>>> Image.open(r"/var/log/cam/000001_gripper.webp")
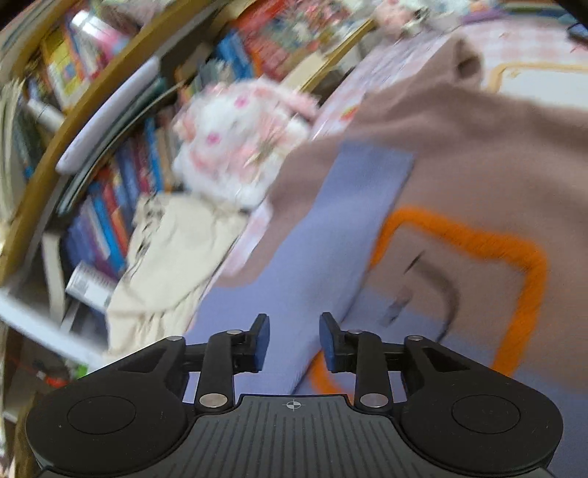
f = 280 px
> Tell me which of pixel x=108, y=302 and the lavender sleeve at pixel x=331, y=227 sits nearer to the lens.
the lavender sleeve at pixel x=331, y=227
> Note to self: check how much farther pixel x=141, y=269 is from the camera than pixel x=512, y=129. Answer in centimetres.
24.5 cm
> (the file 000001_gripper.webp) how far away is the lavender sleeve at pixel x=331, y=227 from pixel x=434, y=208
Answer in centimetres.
8.3 cm
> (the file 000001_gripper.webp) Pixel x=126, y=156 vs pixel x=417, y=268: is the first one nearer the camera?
no
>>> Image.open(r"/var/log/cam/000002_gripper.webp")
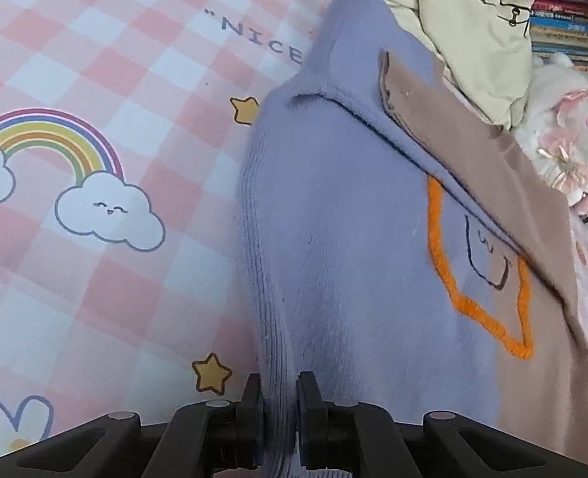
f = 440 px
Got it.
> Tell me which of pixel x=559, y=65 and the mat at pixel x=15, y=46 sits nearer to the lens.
the mat at pixel x=15, y=46
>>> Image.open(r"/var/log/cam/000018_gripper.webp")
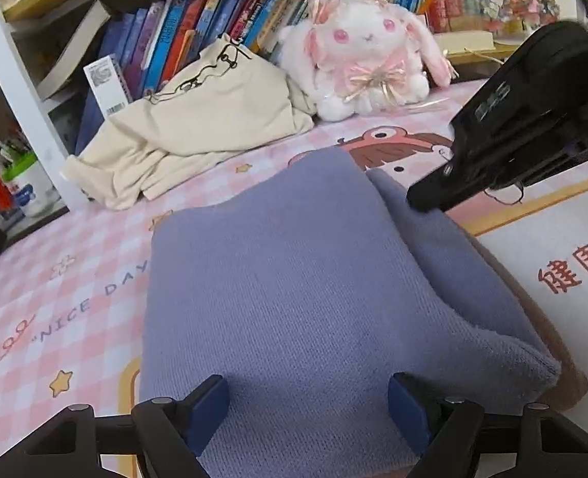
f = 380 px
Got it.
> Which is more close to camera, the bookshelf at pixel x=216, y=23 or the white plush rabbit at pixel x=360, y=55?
the white plush rabbit
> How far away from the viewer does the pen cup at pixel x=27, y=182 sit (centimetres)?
52.2 cm
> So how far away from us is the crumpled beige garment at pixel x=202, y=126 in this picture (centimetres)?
46.6 cm
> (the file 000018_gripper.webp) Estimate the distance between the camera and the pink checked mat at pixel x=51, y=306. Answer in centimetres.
32.9 cm
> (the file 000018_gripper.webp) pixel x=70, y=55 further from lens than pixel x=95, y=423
yes
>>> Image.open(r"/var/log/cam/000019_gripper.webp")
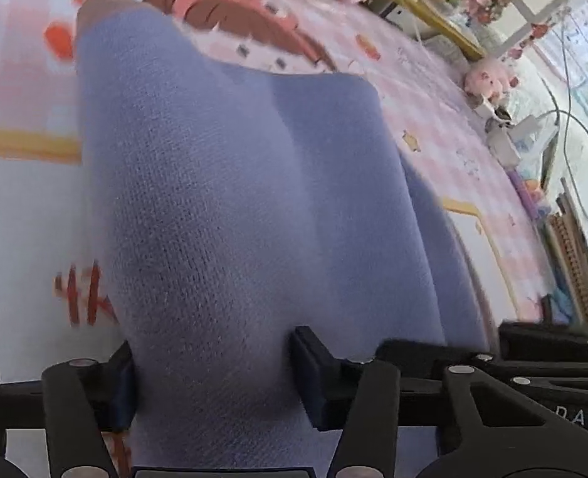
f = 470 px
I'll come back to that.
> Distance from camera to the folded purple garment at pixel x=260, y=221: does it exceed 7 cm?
yes
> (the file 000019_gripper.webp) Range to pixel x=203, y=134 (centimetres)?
15.3 cm
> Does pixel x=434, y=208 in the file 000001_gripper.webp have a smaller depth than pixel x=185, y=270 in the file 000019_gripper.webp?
no
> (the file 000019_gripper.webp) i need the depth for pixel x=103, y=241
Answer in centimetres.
13.1 cm
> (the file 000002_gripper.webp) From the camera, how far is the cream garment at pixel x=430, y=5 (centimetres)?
42.3 cm
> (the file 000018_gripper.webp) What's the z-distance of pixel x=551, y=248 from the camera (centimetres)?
22.4 cm
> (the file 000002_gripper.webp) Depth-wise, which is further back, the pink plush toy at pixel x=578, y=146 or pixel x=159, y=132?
the pink plush toy at pixel x=578, y=146
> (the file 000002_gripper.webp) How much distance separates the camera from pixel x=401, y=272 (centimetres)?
22.5 cm
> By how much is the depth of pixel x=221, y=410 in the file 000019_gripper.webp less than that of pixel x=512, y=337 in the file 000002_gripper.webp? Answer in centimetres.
15.5 cm
